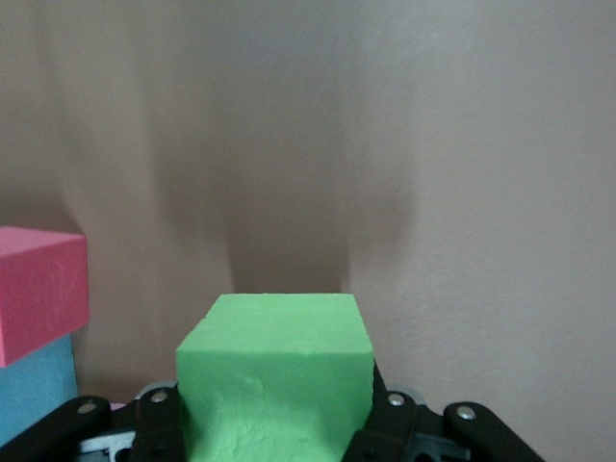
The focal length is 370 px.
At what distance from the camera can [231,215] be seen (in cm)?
21.9

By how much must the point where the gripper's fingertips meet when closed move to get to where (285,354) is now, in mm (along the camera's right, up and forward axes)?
(3, 28, -58)

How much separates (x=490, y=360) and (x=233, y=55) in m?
0.222

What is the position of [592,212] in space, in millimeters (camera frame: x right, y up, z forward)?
(143, 12, 188)

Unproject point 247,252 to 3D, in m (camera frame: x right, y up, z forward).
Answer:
(-0.037, -0.010, 0.221)

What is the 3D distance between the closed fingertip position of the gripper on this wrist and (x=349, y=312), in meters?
0.047

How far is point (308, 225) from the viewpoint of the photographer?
0.213m

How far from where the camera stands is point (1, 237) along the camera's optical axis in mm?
218

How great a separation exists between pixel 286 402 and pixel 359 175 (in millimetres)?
130

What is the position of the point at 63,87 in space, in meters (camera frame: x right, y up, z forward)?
(-0.150, 0.089, 0.223)

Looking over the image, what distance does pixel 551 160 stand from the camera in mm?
188

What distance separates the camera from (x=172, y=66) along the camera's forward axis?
211mm

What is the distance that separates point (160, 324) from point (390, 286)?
14.7 cm

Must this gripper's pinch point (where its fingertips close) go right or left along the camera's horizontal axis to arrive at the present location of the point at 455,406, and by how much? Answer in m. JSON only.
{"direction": "right", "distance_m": 0.053}

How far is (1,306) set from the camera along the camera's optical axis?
18.3cm

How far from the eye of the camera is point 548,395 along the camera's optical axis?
8.15 inches

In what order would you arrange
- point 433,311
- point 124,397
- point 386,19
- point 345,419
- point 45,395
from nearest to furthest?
point 345,419
point 386,19
point 433,311
point 45,395
point 124,397

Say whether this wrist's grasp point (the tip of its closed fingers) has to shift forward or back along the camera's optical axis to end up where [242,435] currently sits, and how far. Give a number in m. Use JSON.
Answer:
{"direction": "back", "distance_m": 0.056}

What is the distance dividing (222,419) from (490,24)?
208mm

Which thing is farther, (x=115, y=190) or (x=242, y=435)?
(x=115, y=190)

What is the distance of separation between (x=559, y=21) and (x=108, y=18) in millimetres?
239

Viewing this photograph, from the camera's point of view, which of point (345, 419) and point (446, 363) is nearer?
point (345, 419)

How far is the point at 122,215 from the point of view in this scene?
23.1 centimetres

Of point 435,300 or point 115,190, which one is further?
point 115,190

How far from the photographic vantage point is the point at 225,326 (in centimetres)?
12.5

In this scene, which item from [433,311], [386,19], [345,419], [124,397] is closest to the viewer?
[345,419]

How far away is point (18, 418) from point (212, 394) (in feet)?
0.605
